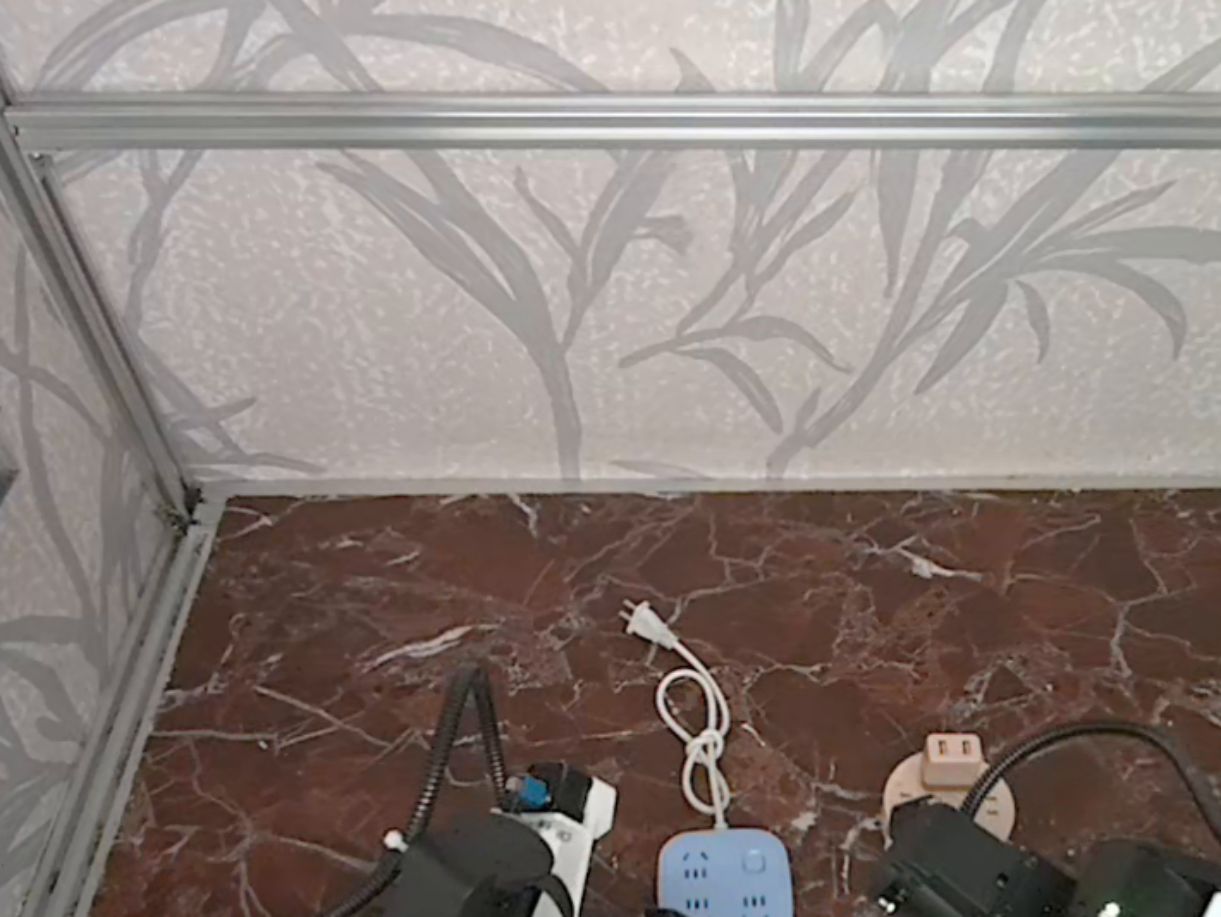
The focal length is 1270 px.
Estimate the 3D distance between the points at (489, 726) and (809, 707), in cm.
43.4
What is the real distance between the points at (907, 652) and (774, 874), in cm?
26.5
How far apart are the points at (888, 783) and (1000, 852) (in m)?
0.38
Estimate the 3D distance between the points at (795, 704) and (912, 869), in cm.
47.3
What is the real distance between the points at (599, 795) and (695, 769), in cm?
30.4
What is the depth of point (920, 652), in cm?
112.2
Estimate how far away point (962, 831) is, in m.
0.62
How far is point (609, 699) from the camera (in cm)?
108.9
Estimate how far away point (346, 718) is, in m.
1.08
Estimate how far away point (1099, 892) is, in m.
0.56
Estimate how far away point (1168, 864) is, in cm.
56.3
